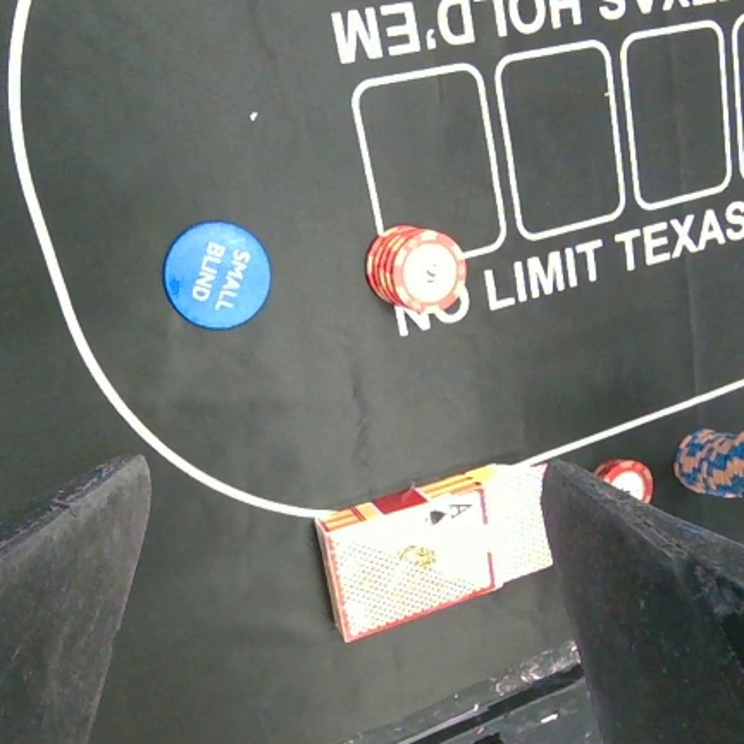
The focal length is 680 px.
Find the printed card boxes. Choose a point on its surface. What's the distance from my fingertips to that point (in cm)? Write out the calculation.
Where the fingertips would meet: at (343, 475), depth ≈ 14.9 cm
Printed card boxes: at (558, 138), depth ≈ 36.0 cm
Ahead = object depth − fingertip depth = 36.0 − 14.9 = 21.1 cm
Right of the fingertips ≈ 11.3 cm
Down from the fingertips ≈ -15.4 cm
Straight-line distance = √(ahead² + right² + down²) = √(21.1² + 11.3² + (-15.4)²) = 28.5 cm
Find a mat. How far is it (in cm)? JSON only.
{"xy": [161, 114], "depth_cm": 29.5}
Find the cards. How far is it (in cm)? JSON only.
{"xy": [434, 545], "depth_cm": 36.0}
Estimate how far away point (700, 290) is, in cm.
41.1
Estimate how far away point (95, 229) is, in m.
0.296
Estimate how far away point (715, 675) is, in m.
0.078
